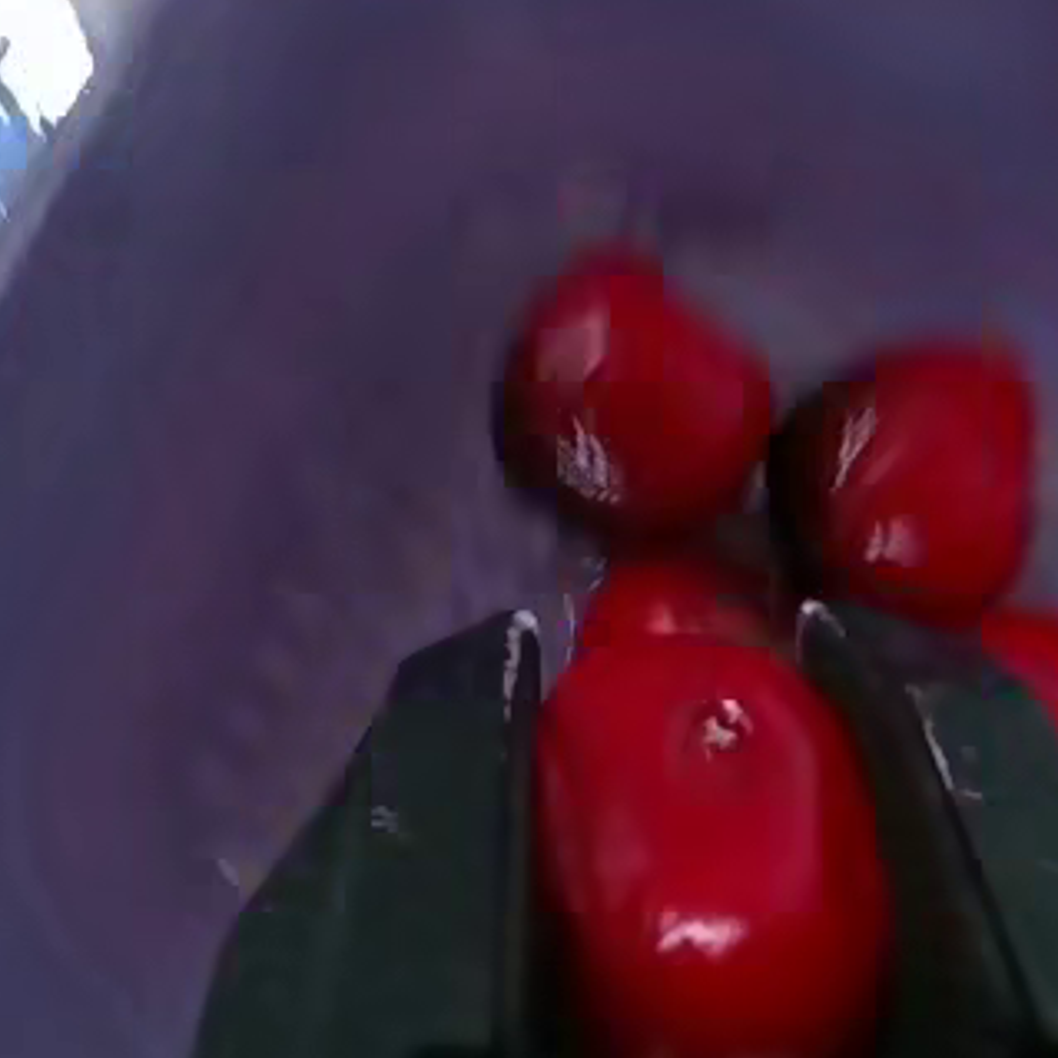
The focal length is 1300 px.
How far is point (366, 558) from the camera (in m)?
0.153
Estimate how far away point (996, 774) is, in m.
0.067
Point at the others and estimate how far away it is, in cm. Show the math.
Position in the image: (625, 393)
Edge pixels: (515, 328), (750, 477)
Size in the image = √((750 - 515)² + (477 - 328)²) = 278 px
Real size ≈ 3.1 cm
Depth = focal length · real size / size in the image = 1300 · 3.1 / 278 = 14.5 cm
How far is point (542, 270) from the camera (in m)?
0.156
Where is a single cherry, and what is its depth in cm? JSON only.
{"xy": [708, 870], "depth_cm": 7.1}
